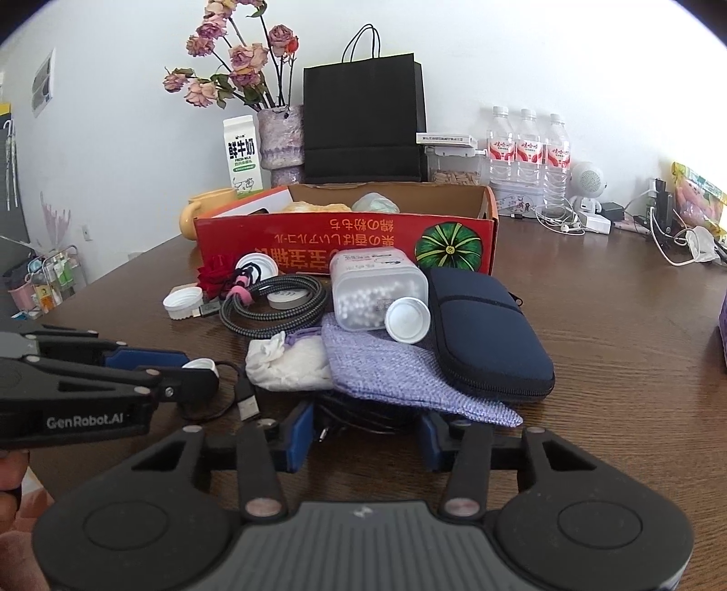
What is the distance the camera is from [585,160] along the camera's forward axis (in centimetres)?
55.9

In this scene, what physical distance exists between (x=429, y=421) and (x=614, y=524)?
0.074m

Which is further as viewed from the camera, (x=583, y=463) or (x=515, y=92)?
(x=515, y=92)

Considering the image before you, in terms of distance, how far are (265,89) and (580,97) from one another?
681 millimetres

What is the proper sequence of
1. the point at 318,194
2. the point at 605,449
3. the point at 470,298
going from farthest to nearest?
the point at 318,194
the point at 470,298
the point at 605,449

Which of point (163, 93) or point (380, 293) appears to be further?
point (163, 93)

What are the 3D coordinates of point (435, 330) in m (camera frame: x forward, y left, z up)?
(0.200, -0.043, -0.001)

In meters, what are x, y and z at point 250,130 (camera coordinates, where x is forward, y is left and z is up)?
(0.619, 0.250, 0.434)

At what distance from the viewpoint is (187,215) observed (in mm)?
477

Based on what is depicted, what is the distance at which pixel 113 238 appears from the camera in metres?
1.148

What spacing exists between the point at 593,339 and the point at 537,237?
0.287 metres

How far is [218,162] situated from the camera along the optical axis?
2.753 feet

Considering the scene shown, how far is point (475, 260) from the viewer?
27.3 cm

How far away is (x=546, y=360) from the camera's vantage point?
0.563 ft

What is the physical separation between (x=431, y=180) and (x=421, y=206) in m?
0.189

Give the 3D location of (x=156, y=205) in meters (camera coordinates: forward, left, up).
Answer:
(0.988, 0.748, 0.442)

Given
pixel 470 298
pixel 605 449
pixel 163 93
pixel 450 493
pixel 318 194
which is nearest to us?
pixel 450 493

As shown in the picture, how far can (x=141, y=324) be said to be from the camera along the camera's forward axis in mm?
284

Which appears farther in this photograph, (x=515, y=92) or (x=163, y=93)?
(x=163, y=93)

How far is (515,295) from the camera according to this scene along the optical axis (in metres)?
0.291

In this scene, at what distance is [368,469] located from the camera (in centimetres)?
14.8

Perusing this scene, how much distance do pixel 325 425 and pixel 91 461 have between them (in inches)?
5.93
